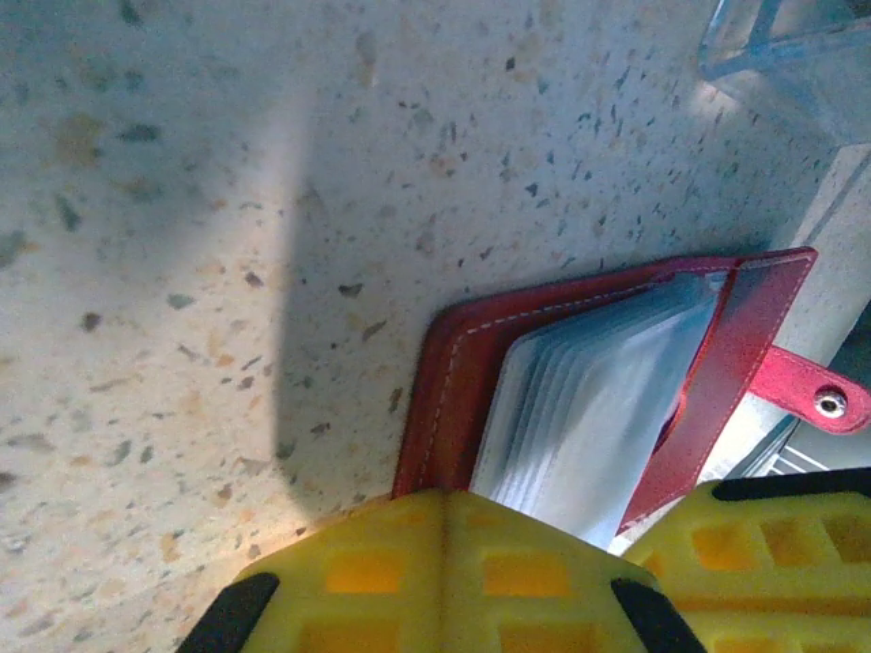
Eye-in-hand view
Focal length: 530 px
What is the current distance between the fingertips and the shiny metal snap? 17.1 cm
